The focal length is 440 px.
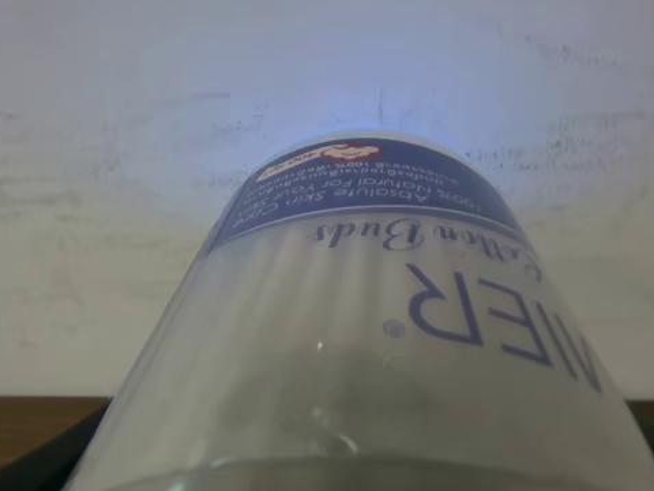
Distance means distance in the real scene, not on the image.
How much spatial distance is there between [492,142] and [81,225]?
20.7 centimetres

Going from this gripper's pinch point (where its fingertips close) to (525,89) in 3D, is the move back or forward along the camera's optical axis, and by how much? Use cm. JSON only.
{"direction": "forward", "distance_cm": 7.1}

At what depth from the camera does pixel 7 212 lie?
0.242 metres

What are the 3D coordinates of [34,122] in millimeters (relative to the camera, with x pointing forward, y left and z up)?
(212, 135, 57)

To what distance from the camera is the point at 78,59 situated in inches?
7.60

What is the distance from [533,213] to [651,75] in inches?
2.64

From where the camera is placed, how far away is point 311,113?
0.186 m

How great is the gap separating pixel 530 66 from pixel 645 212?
83 millimetres

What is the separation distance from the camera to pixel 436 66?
0.549 feet

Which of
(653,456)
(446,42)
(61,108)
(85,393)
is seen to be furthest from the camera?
(85,393)

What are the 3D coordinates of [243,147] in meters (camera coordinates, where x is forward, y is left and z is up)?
(0.200, 0.037, 0.043)

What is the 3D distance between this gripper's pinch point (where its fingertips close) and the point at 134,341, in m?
0.221

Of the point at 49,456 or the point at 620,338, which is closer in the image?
the point at 49,456

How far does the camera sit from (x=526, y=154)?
7.00 inches

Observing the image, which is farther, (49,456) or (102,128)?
(102,128)

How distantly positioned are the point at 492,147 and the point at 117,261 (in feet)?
0.654

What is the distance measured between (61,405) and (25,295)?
9.2 centimetres

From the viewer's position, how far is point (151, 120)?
0.201 metres

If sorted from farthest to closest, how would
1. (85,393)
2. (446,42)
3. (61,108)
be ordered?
(85,393) > (61,108) > (446,42)

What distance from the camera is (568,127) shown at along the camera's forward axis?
0.169m

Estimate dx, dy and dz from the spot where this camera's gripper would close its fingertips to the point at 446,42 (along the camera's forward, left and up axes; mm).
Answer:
(68, -39, 111)

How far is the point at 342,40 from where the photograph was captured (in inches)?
6.67

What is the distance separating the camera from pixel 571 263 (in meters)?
0.198

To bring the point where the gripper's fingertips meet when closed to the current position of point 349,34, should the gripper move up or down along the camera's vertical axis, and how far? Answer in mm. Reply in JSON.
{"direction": "up", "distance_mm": 115}

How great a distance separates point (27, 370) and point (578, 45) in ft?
1.203

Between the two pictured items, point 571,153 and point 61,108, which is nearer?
point 571,153

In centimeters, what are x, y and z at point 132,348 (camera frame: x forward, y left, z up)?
(28.0, 11.9, -6.3)
